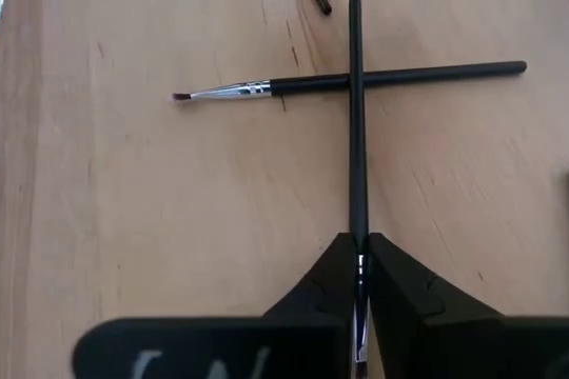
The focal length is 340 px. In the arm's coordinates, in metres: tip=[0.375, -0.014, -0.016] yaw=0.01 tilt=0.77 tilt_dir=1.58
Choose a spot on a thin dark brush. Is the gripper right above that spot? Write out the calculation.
Thin dark brush: at (357, 125)
Spot straight below the gripper: (362, 252)
Offset right in the picture ≈ -0.002 m
Offset up in the picture ≈ 0.037 m
Picture right, in the arm's axes = (cos(yaw), sin(yaw)) = (cos(0.01), sin(0.01)) = (1.000, 0.010)
Picture up, in the arm's axes = (-sin(yaw), cos(yaw)) = (-0.010, 1.000)
Move = offset right × picture right + offset up × picture up = -0.002 × (1.000, 0.010) + 0.037 × (-0.010, 1.000) = (-0.002, 0.037) m
Target = tip + move = (0.375, -0.014) + (-0.002, 0.037) = (0.373, 0.023) m
Length of the move = √((-0.002)² + 0.037²) = 0.037 m
Lined up (within 0.02 m)? 0.037 ≥ 0.02, so no
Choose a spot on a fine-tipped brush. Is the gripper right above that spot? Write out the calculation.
Fine-tipped brush: at (354, 81)
Spot straight below the gripper: (362, 252)
Offset right in the picture ≈ -0.001 m
Offset up in the picture ≈ 0.054 m
Picture right, in the arm's axes = (cos(yaw), sin(yaw)) = (cos(0.01), sin(0.01)) = (1.000, 0.010)
Picture up, in the arm's axes = (-sin(yaw), cos(yaw)) = (-0.010, 1.000)
Move = offset right × picture right + offset up × picture up = -0.001 × (1.000, 0.010) + 0.054 × (-0.010, 1.000) = (-0.002, 0.054) m
Target = tip + move = (0.375, -0.014) + (-0.002, 0.054) = (0.373, 0.040) m
Length of the move = √((-0.002)² + 0.054²) = 0.054 m
Lined up (within 0.02 m)? 0.054 ≥ 0.02, so no
